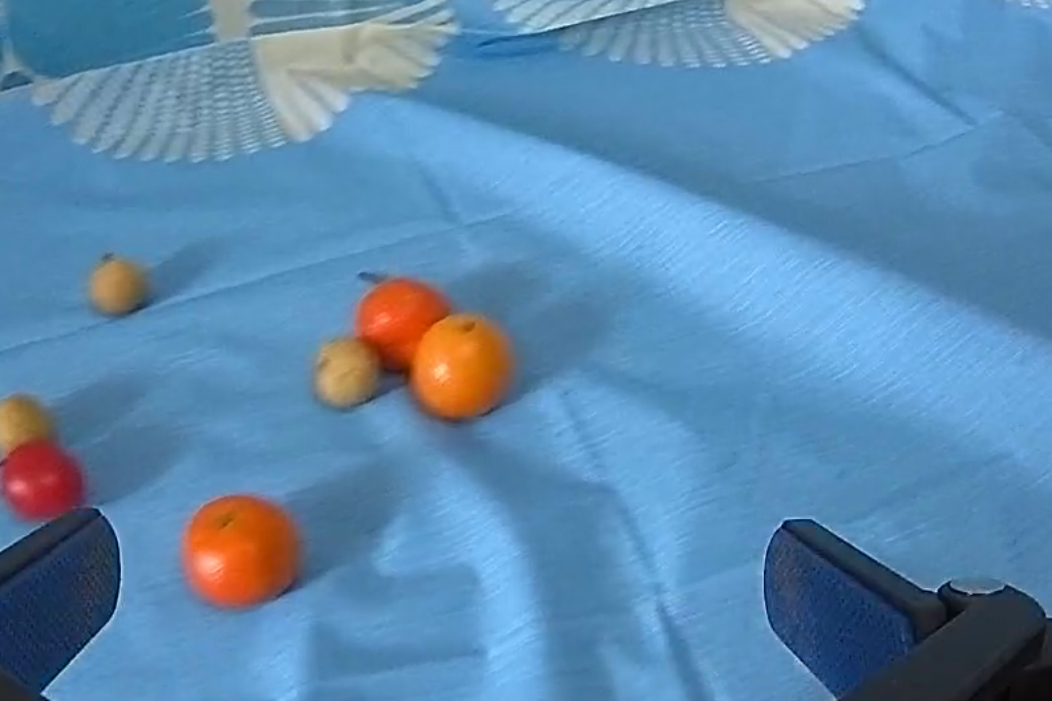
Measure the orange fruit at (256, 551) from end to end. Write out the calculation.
True size ≈ 3.8 cm
Edge pixels: (182, 551), (299, 551)
Size in the image = 299 - 182 = 117 px
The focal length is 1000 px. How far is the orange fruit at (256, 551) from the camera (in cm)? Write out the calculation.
Depth = focal length × true size / size in the image = 1000 × 3.8 / 117 = 32.5 cm
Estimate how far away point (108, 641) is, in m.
0.302
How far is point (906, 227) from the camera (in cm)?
43.6
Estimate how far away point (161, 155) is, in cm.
53.3
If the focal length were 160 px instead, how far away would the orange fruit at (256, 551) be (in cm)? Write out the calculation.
Depth = focal length × true size / size in the image = 160 × 3.8 / 117 = 5.2 cm
